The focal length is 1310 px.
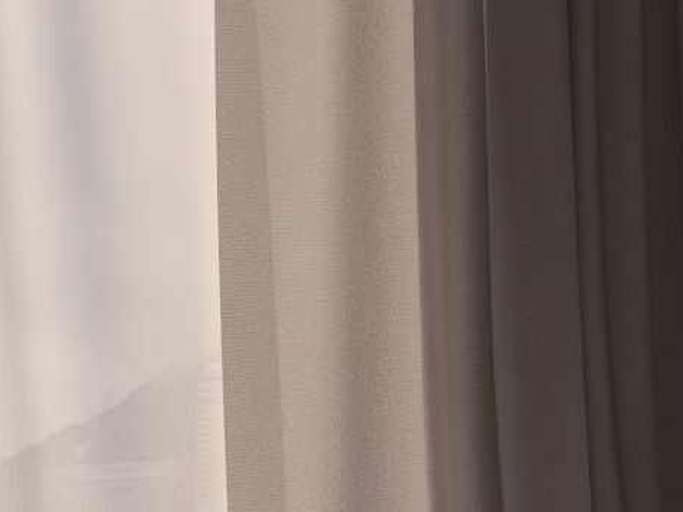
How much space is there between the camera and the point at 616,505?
1.67 m

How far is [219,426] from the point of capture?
159 cm

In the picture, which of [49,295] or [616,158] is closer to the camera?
[49,295]

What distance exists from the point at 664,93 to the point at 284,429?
2.56 ft

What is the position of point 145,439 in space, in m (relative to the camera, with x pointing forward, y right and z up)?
(1.54, -0.21, -0.21)

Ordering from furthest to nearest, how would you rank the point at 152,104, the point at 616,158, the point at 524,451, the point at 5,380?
the point at 616,158, the point at 524,451, the point at 152,104, the point at 5,380

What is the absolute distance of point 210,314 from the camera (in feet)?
5.23

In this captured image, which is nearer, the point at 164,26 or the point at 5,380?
the point at 5,380

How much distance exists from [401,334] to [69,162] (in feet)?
1.36

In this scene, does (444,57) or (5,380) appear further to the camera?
(444,57)

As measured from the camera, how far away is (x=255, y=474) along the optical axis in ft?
5.17

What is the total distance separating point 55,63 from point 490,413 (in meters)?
0.63

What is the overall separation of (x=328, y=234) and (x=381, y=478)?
0.30m

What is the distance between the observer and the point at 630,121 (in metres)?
1.82

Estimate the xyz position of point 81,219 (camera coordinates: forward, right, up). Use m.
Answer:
(1.56, -0.28, 0.04)

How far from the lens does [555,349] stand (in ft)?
5.55

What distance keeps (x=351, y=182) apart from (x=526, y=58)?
309 mm

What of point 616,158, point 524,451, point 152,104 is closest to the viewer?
point 152,104

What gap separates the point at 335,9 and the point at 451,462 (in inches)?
22.8

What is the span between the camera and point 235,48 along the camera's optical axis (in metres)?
1.61

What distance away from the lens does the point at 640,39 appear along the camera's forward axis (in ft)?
6.04

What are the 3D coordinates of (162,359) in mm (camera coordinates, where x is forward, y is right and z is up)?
(1552, -195, -117)

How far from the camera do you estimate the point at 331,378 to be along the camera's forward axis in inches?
63.7
